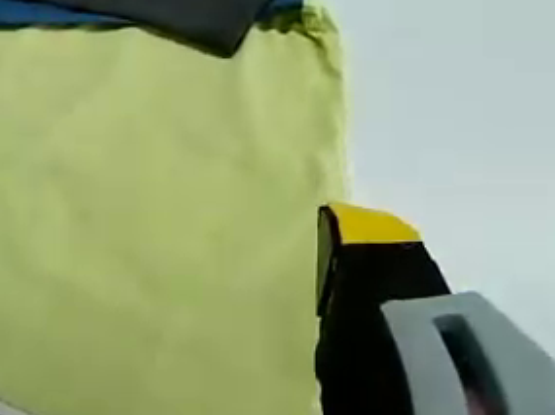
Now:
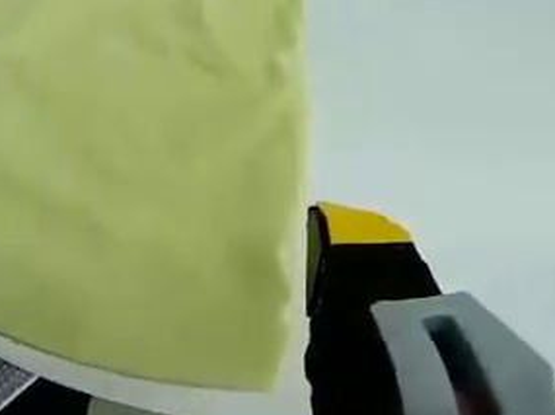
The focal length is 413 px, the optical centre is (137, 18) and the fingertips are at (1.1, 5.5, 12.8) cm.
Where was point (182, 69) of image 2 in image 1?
[224, 171]
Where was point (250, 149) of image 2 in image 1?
[291, 249]
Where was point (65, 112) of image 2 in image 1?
[110, 215]
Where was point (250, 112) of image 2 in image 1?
[292, 213]
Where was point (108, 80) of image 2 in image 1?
[152, 184]
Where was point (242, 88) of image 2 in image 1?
[284, 189]
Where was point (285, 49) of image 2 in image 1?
[326, 146]
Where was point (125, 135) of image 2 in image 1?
[170, 239]
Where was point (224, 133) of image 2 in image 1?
[267, 235]
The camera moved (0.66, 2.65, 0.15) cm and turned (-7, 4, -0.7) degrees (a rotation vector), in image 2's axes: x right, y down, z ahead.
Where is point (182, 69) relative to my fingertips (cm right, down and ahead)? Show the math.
In image 1: (224, 171)
Lens distortion: too large to triangulate
Depth by eye ≈ 19.0 cm
Right of the camera = (x - centre x) · depth / focal length = (182 - 137) · 19.0 / 413 = 2.1 cm
Down from the camera = (y - centre y) · depth / focal length = (69 - 18) · 19.0 / 413 = 2.3 cm
Offset = (right, down, depth) - fingertips = (2.1, 2.3, 19.0) - (1.1, 5.5, 12.8) = (1.0, -3.2, 6.2) cm
Would closing now pinch that exact spot? no
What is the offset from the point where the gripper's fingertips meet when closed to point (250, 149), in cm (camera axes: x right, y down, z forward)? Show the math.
In image 1: (291, 249)
Lens distortion: too large to triangulate
Depth by eye ≈ 16.0 cm
Right of the camera ≈ 4.6 cm
Down from the camera ≈ 5.4 cm
Offset = (right, down, depth) - fingertips = (4.6, 5.4, 16.0) - (1.1, 5.5, 12.8) = (3.5, -0.1, 3.2) cm
Would closing now pinch that exact spot? no
